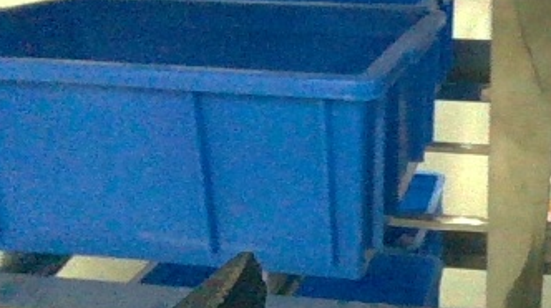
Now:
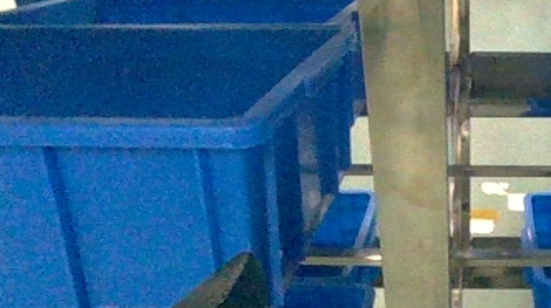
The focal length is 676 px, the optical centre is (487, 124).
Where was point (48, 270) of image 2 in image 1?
[185, 202]
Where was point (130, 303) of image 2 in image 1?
[252, 235]
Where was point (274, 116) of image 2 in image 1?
[388, 75]
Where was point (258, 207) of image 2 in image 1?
[368, 157]
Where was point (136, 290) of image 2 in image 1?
[258, 225]
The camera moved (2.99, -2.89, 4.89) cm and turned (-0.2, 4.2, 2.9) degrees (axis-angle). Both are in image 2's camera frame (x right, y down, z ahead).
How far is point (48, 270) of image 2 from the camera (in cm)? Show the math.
In image 1: (185, 202)
Lens distortion: small
Without the rotation = (185, 202) rotated by (0.2, -4.2, -2.9) degrees = (128, 219)
Disparity in x = 128 - 48 = 80 px
Pixels from centre = 128 - 487 = -359 px
Depth = (focal length * move right - pixels from centre * move ahead) / disparity = (676 * 2.99 - (-359) * 4.89) / 80 = (2021.24 - (-1755.51)) / 80 = 3776.75 / 80 = 47.2 cm
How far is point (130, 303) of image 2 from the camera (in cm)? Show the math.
In image 1: (252, 235)
Lens distortion: small
Without the rotation = (252, 235) rotated by (0.2, -4.2, -2.9) degrees = (201, 249)
Disparity in x = 201 - 130 = 71 px
Pixels from centre = 201 - 487 = -286 px
Depth = (focal length * move right - pixels from centre * move ahead) / disparity = (676 * 2.99 - (-286) * 4.89) / 71 = (2021.24 - (-1398.54)) / 71 = 3419.78 / 71 = 48.2 cm
